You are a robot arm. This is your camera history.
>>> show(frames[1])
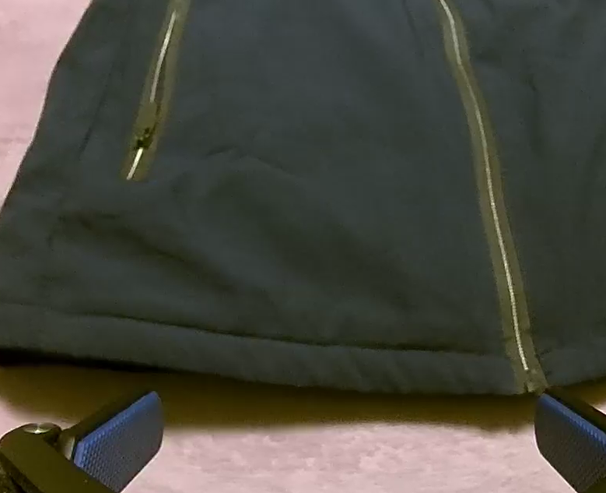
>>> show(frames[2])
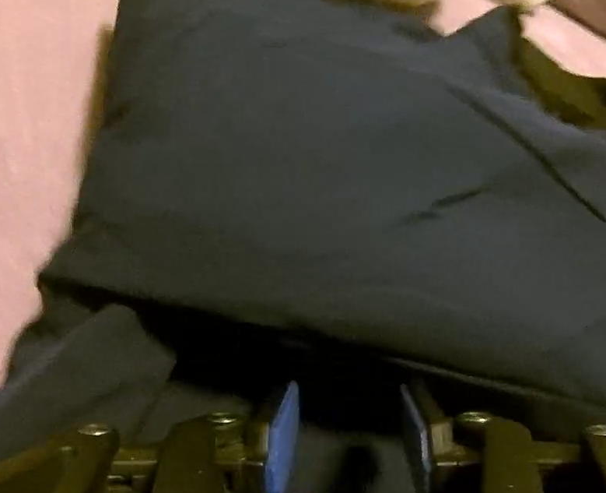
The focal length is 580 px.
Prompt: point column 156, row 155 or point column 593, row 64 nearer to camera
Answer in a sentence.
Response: Of point column 156, row 155 and point column 593, row 64, the camera is closer to point column 156, row 155.

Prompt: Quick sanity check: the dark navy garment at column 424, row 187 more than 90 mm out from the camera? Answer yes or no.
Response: Yes.

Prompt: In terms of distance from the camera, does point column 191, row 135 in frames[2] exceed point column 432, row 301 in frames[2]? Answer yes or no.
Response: Yes.

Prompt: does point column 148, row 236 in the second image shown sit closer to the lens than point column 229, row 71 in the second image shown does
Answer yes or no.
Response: Yes.

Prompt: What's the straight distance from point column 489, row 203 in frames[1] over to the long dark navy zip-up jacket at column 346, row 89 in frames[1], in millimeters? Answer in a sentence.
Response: Point column 489, row 203 in frames[1] and the long dark navy zip-up jacket at column 346, row 89 in frames[1] are 104 mm apart.

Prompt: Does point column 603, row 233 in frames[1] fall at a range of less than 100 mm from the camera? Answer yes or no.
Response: No.

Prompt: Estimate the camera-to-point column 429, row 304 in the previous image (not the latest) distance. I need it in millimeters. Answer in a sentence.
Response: Measured from the camera, point column 429, row 304 in the previous image (not the latest) is 268 mm away.

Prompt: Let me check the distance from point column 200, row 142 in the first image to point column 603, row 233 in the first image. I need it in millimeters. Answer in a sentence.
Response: A string stretched from point column 200, row 142 in the first image to point column 603, row 233 in the first image would measure 227 mm.

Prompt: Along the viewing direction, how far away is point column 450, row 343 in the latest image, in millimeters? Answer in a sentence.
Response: The camera is separated from point column 450, row 343 in the latest image by 143 mm.

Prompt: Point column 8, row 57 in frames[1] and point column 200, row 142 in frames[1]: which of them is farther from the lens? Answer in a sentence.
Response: When point column 8, row 57 in frames[1] and point column 200, row 142 in frames[1] are compared by camera distance, the farther is point column 8, row 57 in frames[1].

